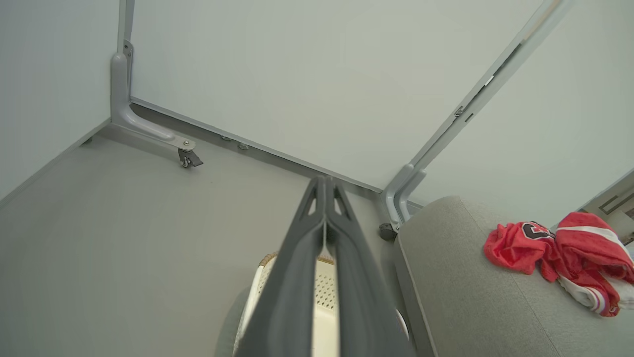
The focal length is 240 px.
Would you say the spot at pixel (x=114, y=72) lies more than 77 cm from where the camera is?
no
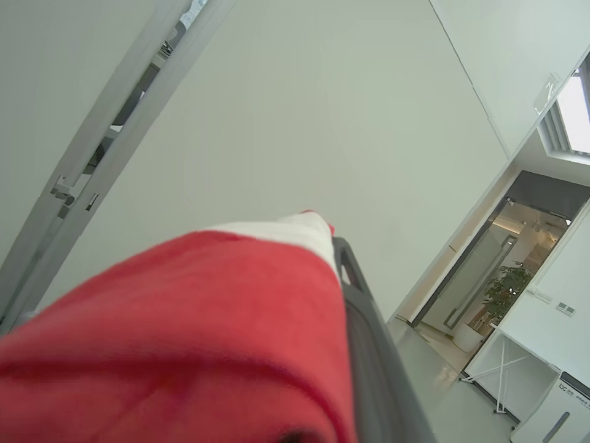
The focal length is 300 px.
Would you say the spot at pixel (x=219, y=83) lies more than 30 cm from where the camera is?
yes
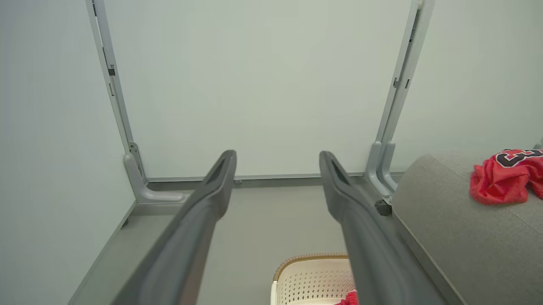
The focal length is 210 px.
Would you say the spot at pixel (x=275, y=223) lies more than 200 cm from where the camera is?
no
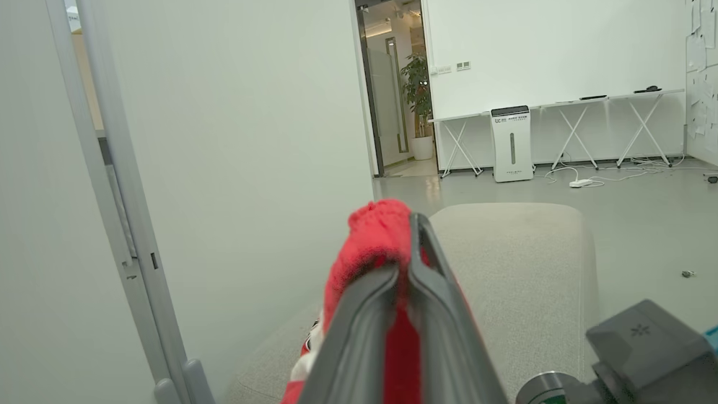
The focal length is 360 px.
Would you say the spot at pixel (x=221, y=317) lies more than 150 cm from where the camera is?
no
